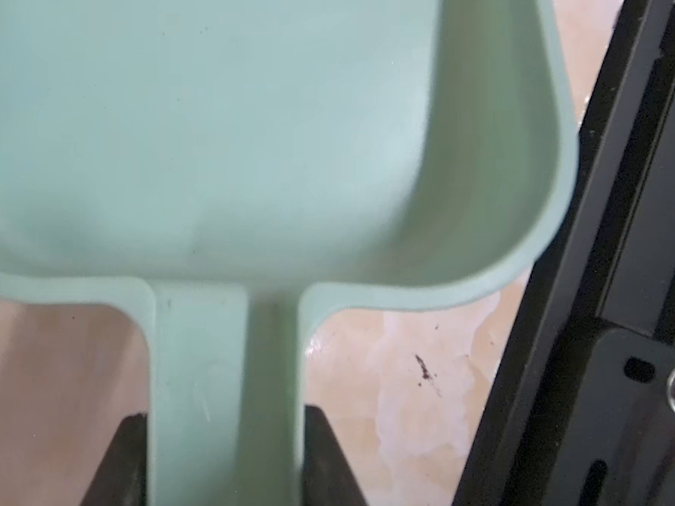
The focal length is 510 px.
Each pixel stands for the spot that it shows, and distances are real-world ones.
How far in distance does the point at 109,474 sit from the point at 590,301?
158 mm

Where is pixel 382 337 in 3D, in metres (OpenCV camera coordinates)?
(0.011, 0.022, 0.170)

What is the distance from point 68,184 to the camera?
10.8 centimetres

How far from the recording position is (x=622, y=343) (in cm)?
19.5

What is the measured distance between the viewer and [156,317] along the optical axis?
0.08 metres

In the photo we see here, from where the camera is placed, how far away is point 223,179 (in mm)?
120

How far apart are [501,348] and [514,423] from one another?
0.083 feet

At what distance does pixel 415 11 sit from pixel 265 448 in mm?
103

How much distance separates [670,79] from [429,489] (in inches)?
5.67

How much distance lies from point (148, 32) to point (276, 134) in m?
0.04

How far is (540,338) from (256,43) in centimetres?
12.5

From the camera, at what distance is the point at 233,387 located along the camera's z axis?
0.08m

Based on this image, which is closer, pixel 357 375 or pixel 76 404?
pixel 76 404

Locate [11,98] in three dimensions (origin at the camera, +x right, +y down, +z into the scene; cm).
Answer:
(-7.6, -3.3, 10.2)

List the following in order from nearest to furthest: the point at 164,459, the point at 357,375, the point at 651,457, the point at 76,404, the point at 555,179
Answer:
1. the point at 164,459
2. the point at 555,179
3. the point at 76,404
4. the point at 357,375
5. the point at 651,457

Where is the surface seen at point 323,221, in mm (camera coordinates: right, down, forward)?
(-4, -8, 127)

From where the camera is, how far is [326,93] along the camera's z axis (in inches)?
4.96

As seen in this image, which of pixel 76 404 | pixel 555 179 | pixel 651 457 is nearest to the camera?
pixel 555 179

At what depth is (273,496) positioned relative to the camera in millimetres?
84

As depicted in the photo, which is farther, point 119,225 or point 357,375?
point 357,375

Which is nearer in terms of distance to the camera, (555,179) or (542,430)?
(555,179)

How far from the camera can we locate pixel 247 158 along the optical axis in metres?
0.12

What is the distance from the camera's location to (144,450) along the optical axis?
0.277 feet
